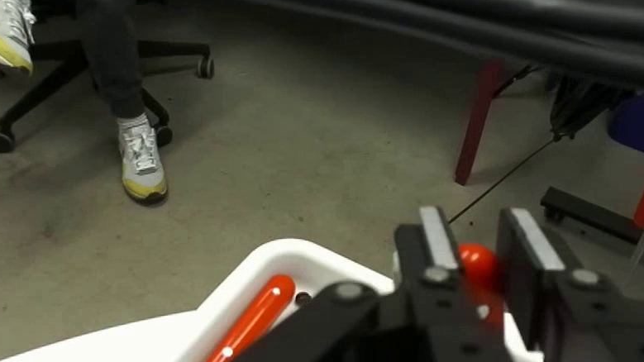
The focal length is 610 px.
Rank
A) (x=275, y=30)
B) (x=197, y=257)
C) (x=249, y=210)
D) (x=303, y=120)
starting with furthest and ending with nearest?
(x=275, y=30) → (x=303, y=120) → (x=249, y=210) → (x=197, y=257)

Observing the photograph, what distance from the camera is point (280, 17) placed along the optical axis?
2.578 m

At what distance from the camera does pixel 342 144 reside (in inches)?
72.64

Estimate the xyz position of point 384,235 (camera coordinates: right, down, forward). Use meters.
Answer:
(0.158, 0.137, 1.529)

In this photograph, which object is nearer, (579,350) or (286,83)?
(579,350)

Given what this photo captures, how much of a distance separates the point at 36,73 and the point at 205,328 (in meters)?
1.948

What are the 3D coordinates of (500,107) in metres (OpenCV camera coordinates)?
(0.620, -0.254, 2.069)

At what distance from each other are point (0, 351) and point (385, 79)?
146.4 centimetres

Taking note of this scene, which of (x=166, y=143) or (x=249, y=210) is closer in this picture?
(x=249, y=210)

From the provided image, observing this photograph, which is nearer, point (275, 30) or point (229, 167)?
point (229, 167)

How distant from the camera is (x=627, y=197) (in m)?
1.700

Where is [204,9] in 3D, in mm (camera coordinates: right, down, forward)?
(-495, -729, 2612)

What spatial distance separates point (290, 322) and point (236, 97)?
197.4cm

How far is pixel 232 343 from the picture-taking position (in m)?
0.345

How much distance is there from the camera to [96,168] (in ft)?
5.530

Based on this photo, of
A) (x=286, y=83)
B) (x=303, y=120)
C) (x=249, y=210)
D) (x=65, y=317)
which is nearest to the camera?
(x=65, y=317)

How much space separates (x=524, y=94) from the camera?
2150 mm

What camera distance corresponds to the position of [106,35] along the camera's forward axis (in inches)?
55.76

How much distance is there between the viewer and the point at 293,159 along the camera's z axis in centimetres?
177.2

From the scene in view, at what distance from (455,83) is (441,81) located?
0.179ft

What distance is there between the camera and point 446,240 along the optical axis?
0.476 feet

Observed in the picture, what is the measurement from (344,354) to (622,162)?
197.4 cm

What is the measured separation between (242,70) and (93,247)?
0.956m
